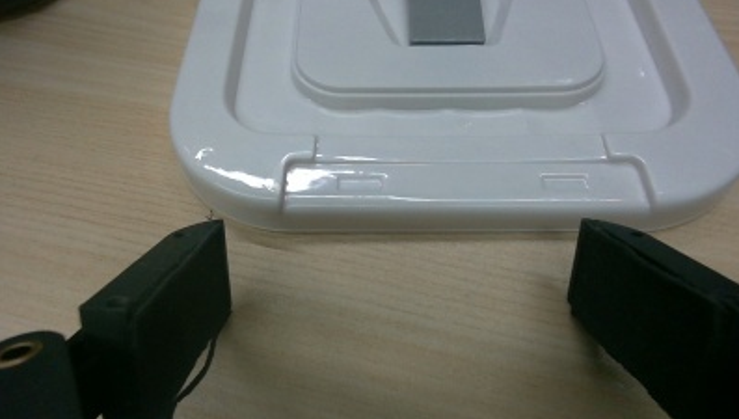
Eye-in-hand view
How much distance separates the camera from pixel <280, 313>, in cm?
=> Close to 10.1 cm.
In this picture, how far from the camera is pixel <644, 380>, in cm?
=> About 7.0 cm from the camera.
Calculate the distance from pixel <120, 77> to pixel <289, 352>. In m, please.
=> About 0.118 m apart.
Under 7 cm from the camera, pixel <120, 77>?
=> no
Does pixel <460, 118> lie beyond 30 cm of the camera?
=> no
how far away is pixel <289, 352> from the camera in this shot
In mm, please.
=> It's roughly 96 mm from the lens.
